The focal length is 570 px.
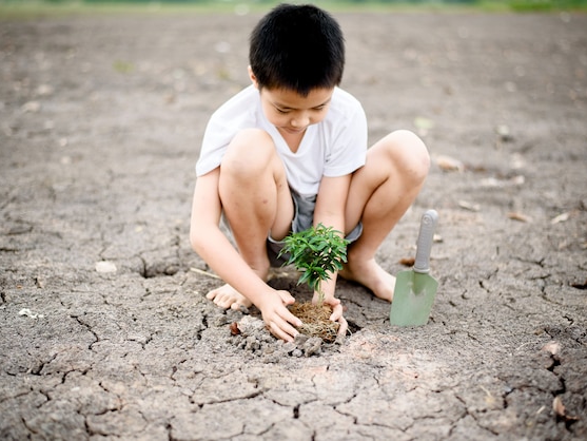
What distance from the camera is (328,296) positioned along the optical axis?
6.74 ft

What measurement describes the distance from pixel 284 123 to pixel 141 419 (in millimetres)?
1002

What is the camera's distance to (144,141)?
393 centimetres

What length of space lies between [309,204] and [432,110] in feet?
9.00

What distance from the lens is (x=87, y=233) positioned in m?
2.70

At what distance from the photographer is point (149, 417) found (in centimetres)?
160

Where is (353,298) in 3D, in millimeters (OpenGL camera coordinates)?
(241, -311, -2281)

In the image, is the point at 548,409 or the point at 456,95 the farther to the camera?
the point at 456,95

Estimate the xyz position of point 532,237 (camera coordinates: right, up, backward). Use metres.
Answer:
(1.15, -0.08, -2.75)

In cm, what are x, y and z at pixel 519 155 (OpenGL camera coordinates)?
(149, 43, -377)

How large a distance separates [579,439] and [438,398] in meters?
0.37

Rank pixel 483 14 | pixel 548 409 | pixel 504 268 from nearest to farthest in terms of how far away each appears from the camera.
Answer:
pixel 548 409
pixel 504 268
pixel 483 14

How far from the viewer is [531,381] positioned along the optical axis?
5.64 ft

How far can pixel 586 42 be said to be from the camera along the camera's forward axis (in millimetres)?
6679

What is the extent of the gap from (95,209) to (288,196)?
1315 millimetres

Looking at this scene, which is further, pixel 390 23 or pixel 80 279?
pixel 390 23

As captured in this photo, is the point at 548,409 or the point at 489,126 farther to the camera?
the point at 489,126

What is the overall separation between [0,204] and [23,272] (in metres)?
0.81

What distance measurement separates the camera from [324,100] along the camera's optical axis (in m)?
1.81

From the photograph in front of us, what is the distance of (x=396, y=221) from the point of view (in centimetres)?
222

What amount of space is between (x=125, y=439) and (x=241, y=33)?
248 inches

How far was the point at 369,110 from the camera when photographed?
4547 mm

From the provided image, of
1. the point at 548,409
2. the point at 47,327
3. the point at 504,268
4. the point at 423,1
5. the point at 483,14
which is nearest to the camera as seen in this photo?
the point at 548,409
